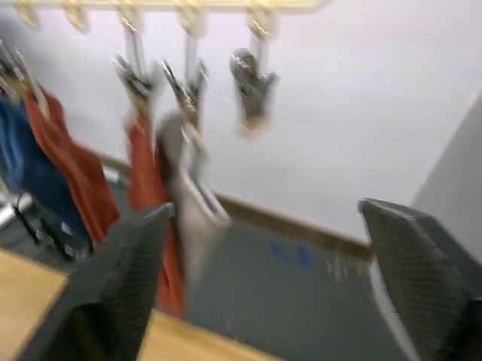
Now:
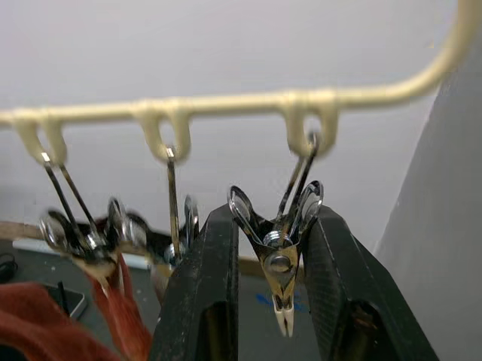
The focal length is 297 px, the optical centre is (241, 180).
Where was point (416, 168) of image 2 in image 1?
[452, 146]
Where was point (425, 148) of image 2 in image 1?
[466, 127]
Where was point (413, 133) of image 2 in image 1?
[456, 109]
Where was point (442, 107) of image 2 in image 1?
out of view
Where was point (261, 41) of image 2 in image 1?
out of view
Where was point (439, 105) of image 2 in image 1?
out of view
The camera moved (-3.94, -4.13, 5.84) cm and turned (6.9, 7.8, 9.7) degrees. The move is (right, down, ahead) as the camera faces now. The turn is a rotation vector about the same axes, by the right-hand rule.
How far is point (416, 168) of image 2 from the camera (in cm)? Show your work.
Match in image 1: (452, 146)
Lens distortion: small
Corrected for the turn = (452, 146) rotated by (-6.9, -7.8, -9.7) degrees = (389, 154)
Parallax in x = 389 - 416 = -27 px
Pixels from centre = 389 - 241 = 148 px
Depth = (focal length * move right - pixels from centre * move ahead) / parallax = (297 * (-3.94) - 148 * 5.84) / (-27) = (-1170.18 - 864.32) / (-27) = -2034.5 / (-27) = 75.4 cm
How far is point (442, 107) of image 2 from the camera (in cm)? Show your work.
Match in image 1: out of view, so can't triangulate
Depth ≈ 66.4 cm
